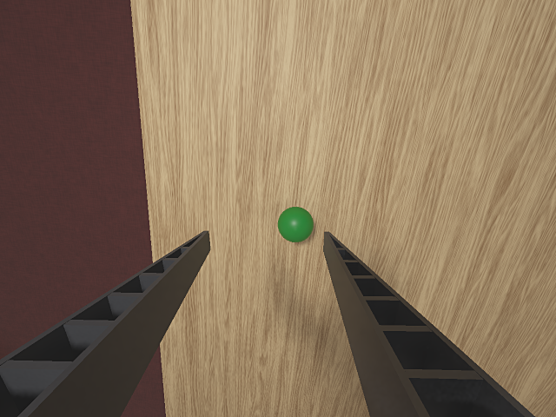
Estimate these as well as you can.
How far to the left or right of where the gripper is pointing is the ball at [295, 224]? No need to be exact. For the ball at [295, 224]: 23 millimeters right.
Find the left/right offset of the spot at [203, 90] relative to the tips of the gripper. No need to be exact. 81 millimeters left, approximately.
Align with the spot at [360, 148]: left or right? Going by the photo, right.
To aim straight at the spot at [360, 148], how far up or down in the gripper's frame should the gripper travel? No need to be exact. 42 millimeters up relative to the gripper axis.
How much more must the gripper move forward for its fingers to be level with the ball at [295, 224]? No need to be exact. About 115 millimeters along the axis.
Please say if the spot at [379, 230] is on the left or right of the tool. Right for the spot at [379, 230].
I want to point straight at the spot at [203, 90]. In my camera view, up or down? Move the hand up.
